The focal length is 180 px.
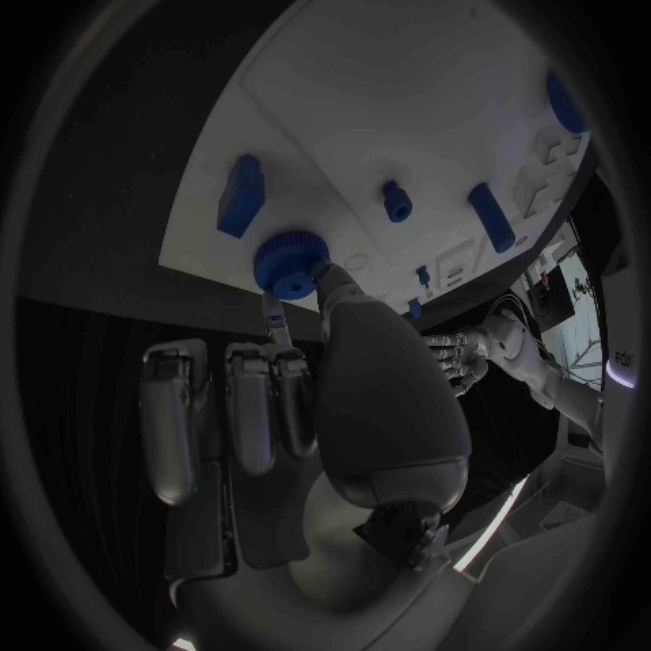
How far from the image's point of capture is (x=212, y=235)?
100mm

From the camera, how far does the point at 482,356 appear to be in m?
0.324

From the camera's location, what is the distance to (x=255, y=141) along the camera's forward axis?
0.205 ft

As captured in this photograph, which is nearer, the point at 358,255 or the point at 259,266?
the point at 259,266

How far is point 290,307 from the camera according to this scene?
22.3 cm

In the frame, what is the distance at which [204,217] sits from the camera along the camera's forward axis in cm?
8.7

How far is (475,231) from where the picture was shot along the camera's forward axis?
0.148 meters

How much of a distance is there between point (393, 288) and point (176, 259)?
249 mm

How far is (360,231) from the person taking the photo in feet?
0.430

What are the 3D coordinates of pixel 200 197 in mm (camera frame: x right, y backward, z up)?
(-65, -75, 55)

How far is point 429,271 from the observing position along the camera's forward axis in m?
0.219

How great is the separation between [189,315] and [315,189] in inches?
6.97

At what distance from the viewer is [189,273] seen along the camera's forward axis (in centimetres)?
12.1

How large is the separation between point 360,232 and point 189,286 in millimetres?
153

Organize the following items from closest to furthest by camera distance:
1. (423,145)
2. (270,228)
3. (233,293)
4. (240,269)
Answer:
(423,145), (270,228), (240,269), (233,293)

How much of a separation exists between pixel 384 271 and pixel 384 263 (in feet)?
0.053

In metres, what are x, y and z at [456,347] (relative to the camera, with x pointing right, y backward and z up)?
(0.296, -0.332, -0.040)

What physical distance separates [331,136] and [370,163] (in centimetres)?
2.3

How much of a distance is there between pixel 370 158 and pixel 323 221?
0.053 m

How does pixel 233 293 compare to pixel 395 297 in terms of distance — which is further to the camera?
pixel 395 297

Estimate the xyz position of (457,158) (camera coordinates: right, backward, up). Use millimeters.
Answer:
(75, -66, 74)

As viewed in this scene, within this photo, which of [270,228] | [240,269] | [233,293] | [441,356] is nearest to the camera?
[270,228]

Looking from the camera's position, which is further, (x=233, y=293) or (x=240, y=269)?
(x=233, y=293)
